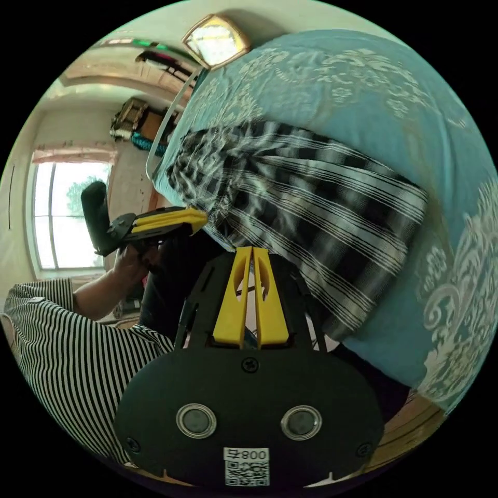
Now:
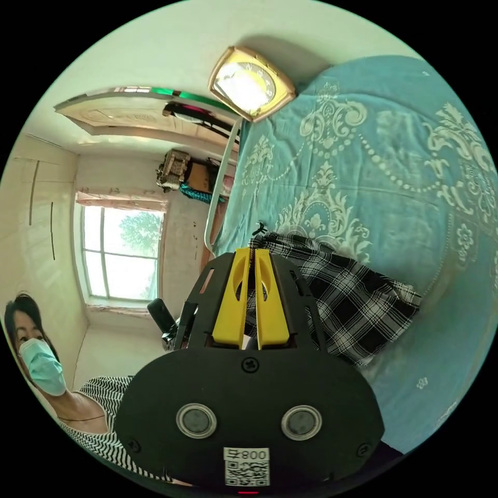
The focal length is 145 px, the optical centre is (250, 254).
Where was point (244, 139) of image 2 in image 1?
[199, 83]
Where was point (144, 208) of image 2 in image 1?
[93, 160]
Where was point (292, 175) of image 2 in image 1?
[223, 96]
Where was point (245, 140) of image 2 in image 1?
[200, 83]
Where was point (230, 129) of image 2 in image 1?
[189, 75]
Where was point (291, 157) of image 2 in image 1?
[227, 86]
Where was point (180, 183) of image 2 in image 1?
[133, 131]
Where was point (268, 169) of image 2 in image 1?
[209, 98]
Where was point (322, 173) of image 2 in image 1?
[243, 89]
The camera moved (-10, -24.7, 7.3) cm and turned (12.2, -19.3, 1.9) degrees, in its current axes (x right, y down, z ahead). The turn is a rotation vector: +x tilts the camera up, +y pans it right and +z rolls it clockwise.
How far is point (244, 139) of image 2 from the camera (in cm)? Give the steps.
In image 1: (199, 83)
Lens distortion: too large to triangulate
Depth by eye ≈ 66.4 cm
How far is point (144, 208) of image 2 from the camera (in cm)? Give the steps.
In image 1: (93, 160)
Lens distortion: too large to triangulate
Depth by eye ≈ 212.5 cm
